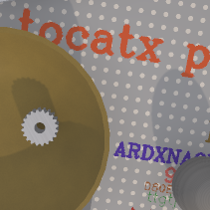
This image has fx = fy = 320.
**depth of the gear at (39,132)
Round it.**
8 in.

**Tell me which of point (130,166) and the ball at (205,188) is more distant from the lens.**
Point (130,166).

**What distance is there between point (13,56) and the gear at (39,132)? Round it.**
2 in.

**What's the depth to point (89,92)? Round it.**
7 in.

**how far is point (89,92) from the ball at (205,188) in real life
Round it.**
3 in.

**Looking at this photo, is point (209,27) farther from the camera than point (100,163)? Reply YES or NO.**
YES.

